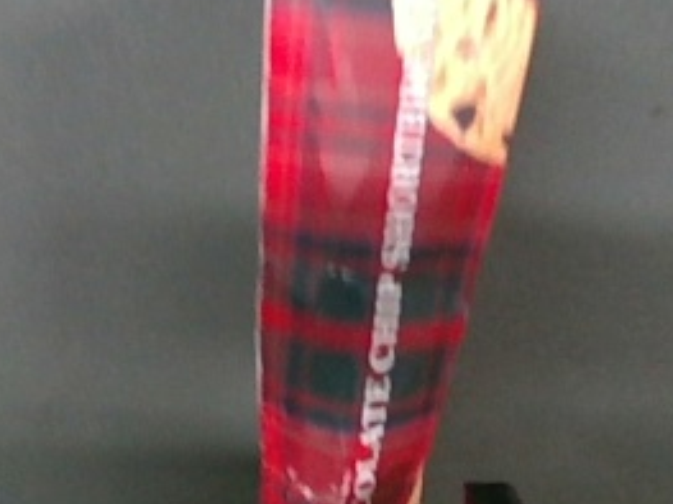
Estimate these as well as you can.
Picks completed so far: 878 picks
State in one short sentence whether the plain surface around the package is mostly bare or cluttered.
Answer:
The surface is mostly bare.
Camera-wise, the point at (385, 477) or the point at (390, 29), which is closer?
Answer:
point at (390, 29)
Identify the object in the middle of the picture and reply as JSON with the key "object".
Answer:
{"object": "tartan package of chocolate chip shortbread"}
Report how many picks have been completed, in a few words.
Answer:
878 picks
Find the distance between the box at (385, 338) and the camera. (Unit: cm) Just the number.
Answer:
14.2
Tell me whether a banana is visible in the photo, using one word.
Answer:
No
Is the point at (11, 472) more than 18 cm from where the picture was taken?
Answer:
Yes
